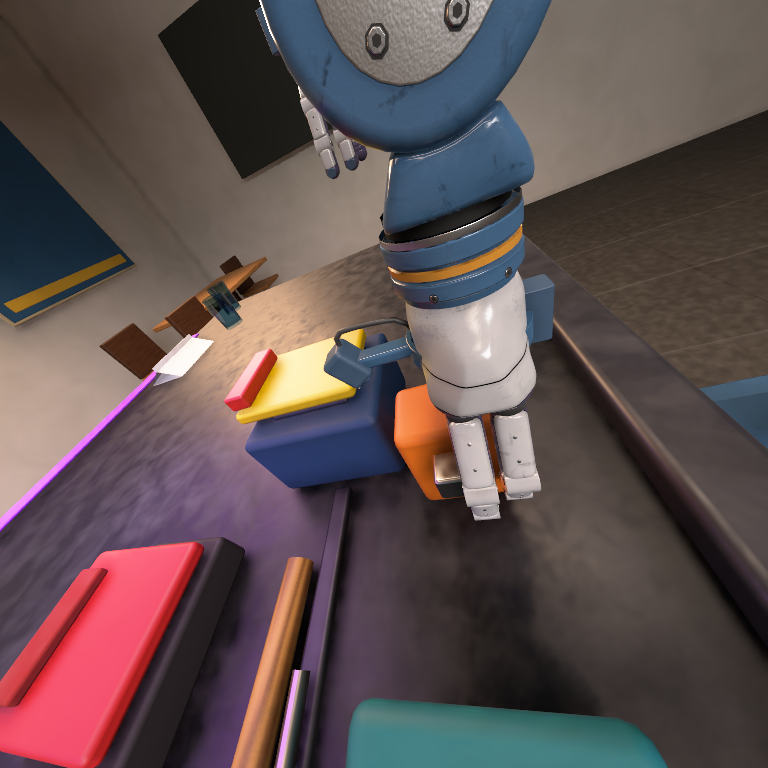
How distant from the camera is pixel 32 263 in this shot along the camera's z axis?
2.26m

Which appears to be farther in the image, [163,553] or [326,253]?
[326,253]

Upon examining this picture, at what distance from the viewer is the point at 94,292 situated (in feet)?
8.79

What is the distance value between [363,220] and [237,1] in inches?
73.45

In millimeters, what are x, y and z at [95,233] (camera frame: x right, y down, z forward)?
(-2796, -1459, 2737)

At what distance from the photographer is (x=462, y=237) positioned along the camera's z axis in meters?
0.10

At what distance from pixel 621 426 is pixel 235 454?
0.48 metres

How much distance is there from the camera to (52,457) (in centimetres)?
216.1

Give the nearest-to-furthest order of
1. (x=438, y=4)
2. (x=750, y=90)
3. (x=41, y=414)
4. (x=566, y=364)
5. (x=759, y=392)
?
(x=438, y=4), (x=566, y=364), (x=759, y=392), (x=41, y=414), (x=750, y=90)

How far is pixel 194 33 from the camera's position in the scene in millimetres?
2439

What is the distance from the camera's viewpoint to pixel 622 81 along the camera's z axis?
8.462 ft

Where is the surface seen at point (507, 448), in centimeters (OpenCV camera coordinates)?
(6.5, 3.4, 14.9)

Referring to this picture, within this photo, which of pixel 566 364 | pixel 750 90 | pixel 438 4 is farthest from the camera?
pixel 750 90

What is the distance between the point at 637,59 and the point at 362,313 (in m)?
3.99

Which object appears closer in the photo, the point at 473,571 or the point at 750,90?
the point at 473,571

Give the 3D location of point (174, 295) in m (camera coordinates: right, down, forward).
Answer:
(-2.564, -1.083, 3.457)

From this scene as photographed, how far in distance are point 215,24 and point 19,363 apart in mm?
3192

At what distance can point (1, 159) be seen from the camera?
7.346ft

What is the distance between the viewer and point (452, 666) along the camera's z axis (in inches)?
7.21

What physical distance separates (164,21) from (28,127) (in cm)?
153.2

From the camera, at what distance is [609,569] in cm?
18.8

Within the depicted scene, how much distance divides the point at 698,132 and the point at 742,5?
31.10 inches
